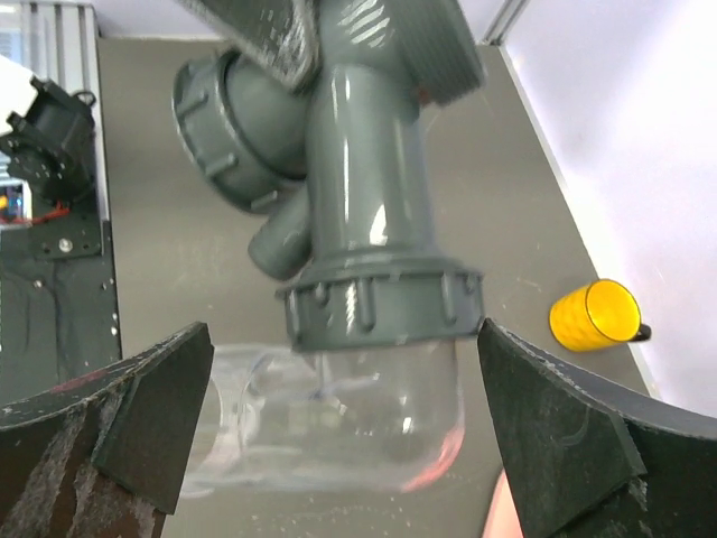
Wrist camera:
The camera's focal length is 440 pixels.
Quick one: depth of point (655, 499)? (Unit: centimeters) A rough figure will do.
6
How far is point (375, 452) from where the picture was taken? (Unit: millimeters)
150
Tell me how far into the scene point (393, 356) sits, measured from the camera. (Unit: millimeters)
132
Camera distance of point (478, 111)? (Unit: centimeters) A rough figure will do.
79
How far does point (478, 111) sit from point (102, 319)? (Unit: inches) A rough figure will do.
27
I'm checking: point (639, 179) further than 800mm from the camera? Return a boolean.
false
